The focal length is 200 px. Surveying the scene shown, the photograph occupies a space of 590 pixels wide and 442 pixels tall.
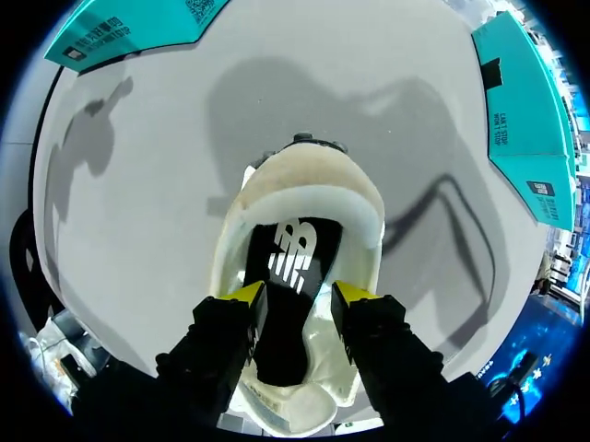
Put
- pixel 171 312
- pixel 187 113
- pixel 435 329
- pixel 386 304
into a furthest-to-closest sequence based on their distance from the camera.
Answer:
pixel 435 329
pixel 171 312
pixel 187 113
pixel 386 304

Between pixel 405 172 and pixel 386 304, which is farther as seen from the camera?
pixel 405 172

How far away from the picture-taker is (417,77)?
152 mm

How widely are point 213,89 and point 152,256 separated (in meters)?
0.185

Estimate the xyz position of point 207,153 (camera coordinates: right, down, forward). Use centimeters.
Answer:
(-8.2, -5.3, 15.7)

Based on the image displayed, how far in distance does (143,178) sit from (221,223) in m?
0.105

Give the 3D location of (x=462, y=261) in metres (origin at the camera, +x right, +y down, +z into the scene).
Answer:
(0.216, 0.066, 0.186)

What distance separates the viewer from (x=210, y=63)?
142 mm

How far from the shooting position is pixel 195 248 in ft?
0.552

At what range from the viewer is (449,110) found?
0.519 feet

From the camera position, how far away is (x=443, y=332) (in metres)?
0.205

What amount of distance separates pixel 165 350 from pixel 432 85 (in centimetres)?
51.1

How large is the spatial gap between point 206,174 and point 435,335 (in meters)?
0.376

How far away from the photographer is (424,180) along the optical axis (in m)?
0.169

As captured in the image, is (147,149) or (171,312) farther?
(171,312)

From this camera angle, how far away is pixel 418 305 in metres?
0.190

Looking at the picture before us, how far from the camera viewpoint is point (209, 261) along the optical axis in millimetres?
171

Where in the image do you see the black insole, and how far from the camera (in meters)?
(290, 253), 0.121 meters
